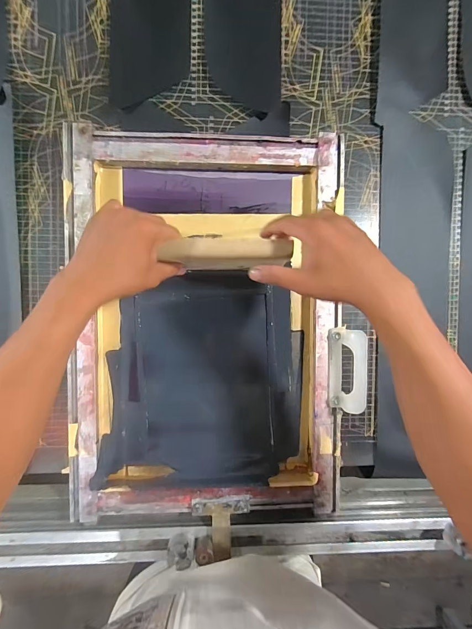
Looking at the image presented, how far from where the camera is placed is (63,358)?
29.3cm

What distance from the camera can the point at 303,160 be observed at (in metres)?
0.45

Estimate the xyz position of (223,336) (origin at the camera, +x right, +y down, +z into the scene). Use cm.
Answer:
(-2.1, 3.5, 49.0)

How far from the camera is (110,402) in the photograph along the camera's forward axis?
0.48m

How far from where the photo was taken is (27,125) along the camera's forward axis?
1.484 feet

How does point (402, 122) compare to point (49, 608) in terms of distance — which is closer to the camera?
point (402, 122)

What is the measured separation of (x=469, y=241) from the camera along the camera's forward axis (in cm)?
50.2

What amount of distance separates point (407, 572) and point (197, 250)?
5.778 feet

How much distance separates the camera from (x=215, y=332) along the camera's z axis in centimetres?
48.9

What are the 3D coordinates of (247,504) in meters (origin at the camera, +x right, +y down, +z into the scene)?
(0.018, 0.286, 0.465)

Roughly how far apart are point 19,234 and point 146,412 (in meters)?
0.33

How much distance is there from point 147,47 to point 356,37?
0.31 m

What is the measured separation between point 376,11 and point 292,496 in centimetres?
74.4

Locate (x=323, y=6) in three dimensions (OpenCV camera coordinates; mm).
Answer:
(132, -465, 468)

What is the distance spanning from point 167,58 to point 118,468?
0.62 meters

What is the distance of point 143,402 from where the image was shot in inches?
18.80

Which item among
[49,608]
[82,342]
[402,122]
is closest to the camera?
[82,342]

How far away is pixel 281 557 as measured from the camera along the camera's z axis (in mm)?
484

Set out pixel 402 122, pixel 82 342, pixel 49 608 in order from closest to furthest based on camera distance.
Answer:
pixel 82 342
pixel 402 122
pixel 49 608

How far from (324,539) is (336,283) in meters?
0.44

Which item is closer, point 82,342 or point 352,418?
point 82,342

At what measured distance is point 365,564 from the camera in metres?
1.40
